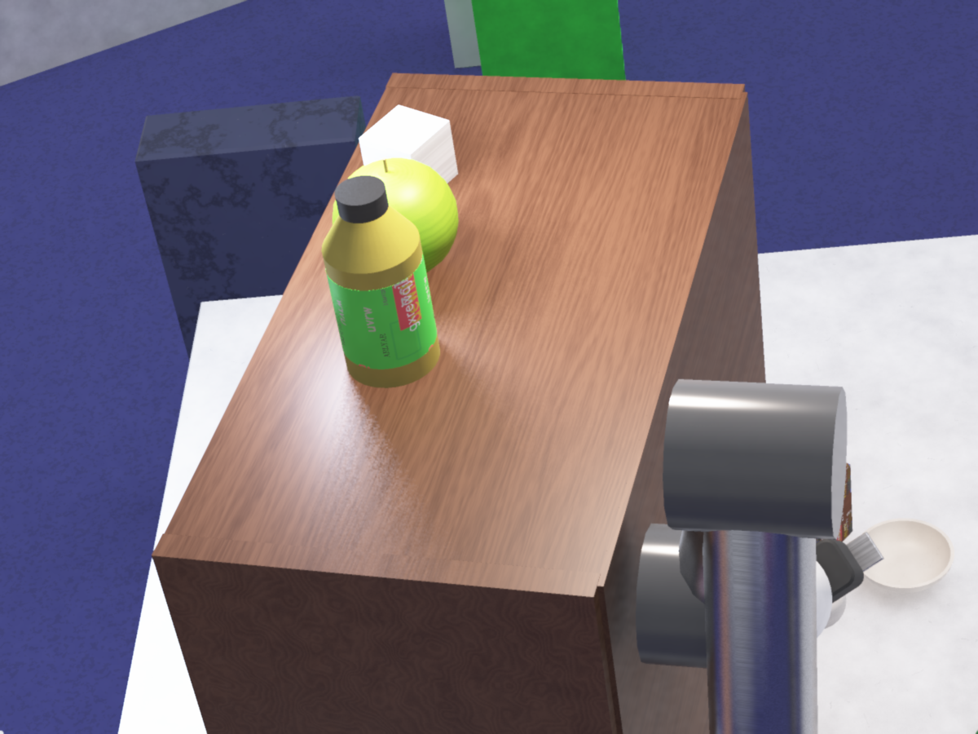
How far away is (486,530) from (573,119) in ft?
1.335

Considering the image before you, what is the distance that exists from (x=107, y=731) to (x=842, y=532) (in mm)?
1461

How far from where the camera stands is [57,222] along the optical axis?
4038 mm

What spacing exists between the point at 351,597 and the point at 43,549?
7.198ft

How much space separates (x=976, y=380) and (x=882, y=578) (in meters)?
0.270

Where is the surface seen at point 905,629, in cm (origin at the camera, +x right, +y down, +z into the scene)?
(33.8, 21.3, 185.1)

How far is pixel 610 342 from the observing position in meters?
1.389

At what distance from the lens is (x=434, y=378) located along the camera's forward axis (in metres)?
1.384

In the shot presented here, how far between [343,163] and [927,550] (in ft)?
4.155

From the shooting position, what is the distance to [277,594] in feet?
4.231

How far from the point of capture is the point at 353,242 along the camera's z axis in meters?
1.326

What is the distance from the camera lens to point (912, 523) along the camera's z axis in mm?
1914

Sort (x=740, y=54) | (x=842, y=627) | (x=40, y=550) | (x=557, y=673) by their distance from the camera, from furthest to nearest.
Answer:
(x=740, y=54)
(x=40, y=550)
(x=842, y=627)
(x=557, y=673)

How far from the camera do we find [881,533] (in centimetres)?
191.7

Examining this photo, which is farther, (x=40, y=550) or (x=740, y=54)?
(x=740, y=54)

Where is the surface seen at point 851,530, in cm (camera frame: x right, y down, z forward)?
(30.9, 13.9, 194.0)

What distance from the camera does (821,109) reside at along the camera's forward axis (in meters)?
4.007

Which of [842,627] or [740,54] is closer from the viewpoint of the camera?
[842,627]

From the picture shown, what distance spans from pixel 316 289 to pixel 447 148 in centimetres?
14.1

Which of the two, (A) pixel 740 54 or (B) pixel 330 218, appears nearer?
(B) pixel 330 218

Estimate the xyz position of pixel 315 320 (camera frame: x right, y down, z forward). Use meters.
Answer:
(-0.110, -0.030, 1.443)

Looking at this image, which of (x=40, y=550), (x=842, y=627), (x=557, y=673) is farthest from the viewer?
(x=40, y=550)

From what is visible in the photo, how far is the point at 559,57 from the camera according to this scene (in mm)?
3975
